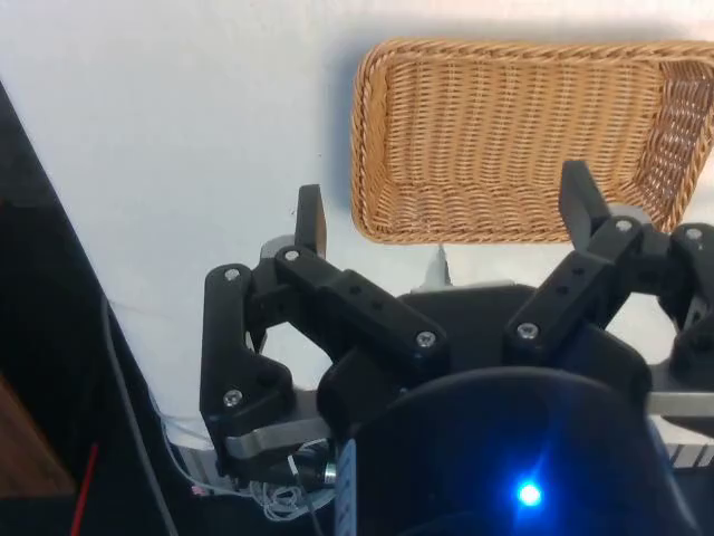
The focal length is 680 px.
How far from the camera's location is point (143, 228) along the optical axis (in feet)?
2.262

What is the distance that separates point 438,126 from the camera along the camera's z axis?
1.964ft

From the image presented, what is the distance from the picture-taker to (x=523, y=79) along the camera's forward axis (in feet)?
1.875

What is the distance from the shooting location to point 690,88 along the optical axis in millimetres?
565

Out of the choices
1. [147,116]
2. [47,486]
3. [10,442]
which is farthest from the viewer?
[47,486]

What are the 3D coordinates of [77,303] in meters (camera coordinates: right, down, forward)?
(-0.611, 0.050, 1.483)

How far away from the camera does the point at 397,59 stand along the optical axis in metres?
0.505

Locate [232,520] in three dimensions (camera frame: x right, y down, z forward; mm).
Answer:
(-212, 402, 1141)

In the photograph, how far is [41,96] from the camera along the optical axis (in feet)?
1.915

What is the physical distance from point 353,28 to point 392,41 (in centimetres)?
6.6

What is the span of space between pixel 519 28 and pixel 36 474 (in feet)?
3.268

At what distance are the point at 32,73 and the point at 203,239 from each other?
0.708ft

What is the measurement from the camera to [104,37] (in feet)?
1.797

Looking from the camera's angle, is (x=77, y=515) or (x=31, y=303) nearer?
(x=77, y=515)

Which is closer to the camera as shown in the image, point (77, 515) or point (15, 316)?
point (77, 515)

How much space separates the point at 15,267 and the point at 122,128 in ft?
3.580

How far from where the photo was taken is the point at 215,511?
1144mm

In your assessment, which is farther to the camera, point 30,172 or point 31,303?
point 30,172

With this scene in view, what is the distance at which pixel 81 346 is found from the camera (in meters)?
1.389

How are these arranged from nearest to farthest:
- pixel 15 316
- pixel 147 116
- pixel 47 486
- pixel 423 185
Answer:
pixel 147 116
pixel 423 185
pixel 47 486
pixel 15 316

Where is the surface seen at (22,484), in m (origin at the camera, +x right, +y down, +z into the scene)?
(-0.552, 0.335, 1.124)

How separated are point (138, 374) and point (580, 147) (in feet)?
2.058

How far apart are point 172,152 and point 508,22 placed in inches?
12.35
